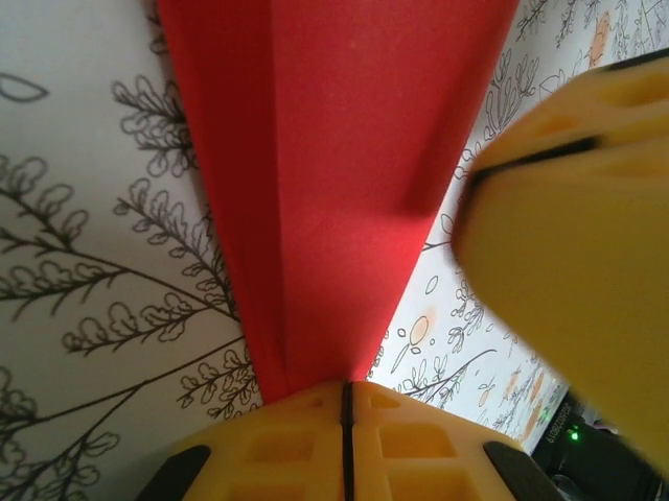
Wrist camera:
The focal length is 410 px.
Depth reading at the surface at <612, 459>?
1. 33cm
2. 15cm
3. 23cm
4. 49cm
1
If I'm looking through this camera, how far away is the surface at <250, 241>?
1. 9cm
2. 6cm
2
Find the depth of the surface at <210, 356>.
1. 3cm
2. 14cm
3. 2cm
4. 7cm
4
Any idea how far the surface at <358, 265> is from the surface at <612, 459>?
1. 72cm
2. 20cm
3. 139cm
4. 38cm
4
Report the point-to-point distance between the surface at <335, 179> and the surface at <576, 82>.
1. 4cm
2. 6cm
1
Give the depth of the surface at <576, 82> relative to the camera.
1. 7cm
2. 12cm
1
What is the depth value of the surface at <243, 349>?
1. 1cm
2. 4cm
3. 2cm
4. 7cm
4
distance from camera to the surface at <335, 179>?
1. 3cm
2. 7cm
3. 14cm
2
